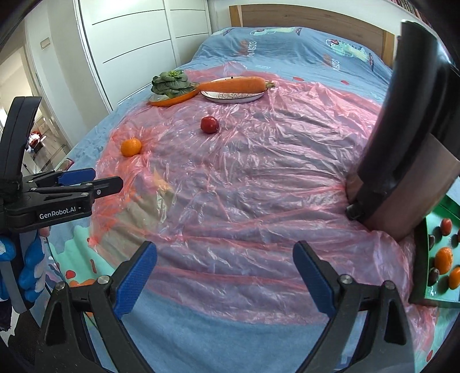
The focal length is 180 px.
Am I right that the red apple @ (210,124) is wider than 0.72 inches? Yep.
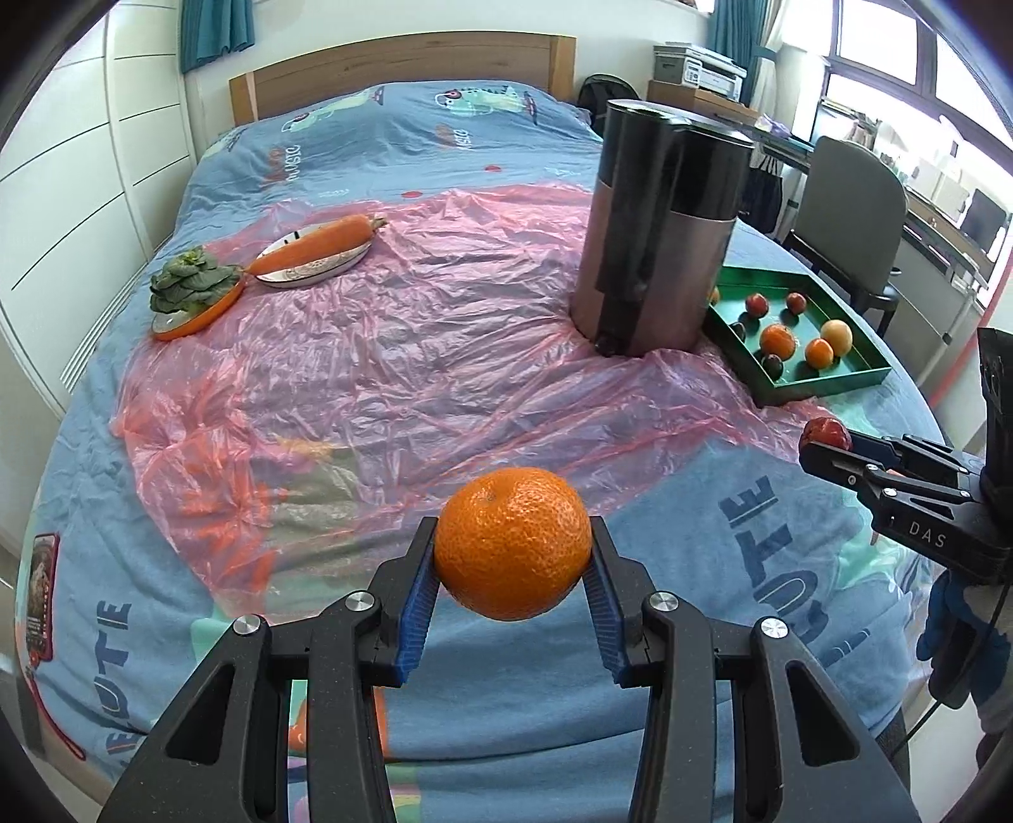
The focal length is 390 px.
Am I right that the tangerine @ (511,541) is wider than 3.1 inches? Nope.
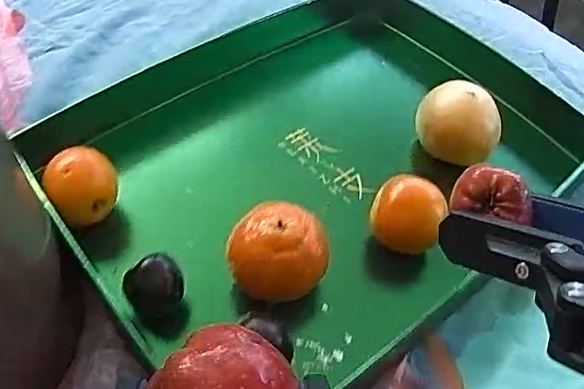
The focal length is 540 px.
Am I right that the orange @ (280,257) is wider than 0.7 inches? Yep.
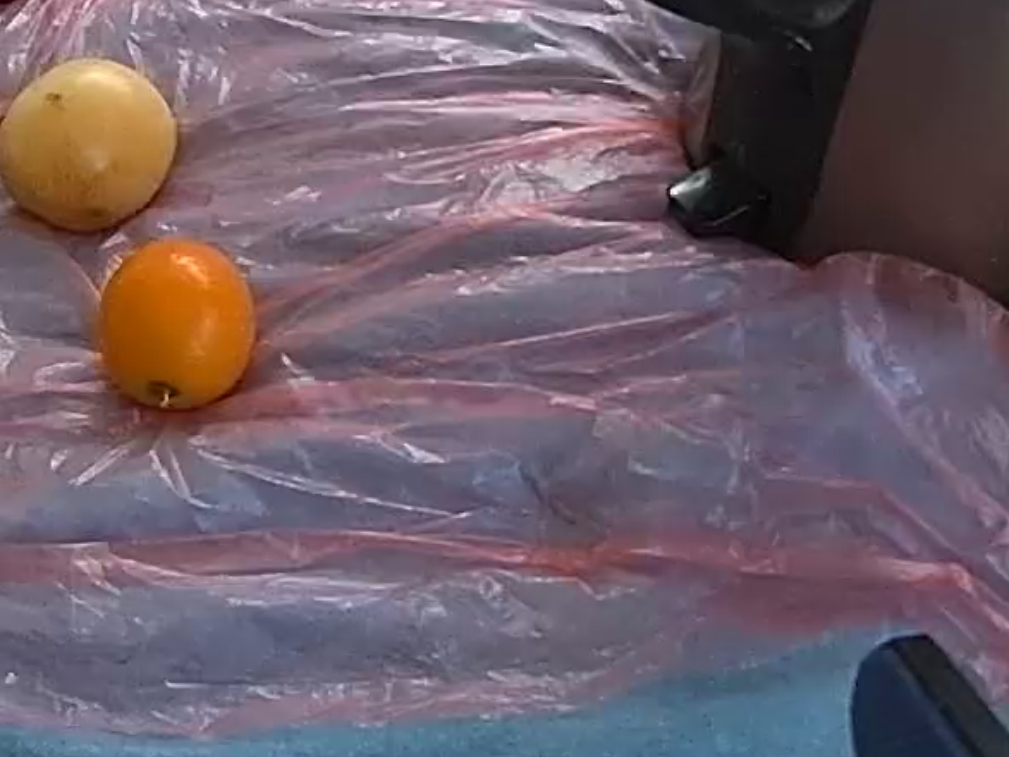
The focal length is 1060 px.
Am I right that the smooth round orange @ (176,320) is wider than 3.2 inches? Nope.
